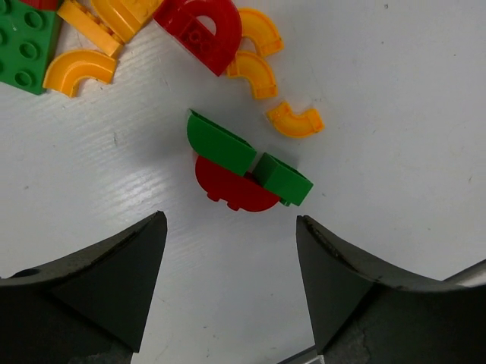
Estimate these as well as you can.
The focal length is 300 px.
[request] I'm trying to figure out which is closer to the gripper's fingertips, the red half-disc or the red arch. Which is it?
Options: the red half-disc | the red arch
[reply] the red half-disc
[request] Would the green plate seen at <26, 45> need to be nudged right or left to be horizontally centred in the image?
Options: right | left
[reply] right
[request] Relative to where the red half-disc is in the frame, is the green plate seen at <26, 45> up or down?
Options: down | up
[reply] up
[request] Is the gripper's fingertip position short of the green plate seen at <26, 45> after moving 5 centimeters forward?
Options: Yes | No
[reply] Yes
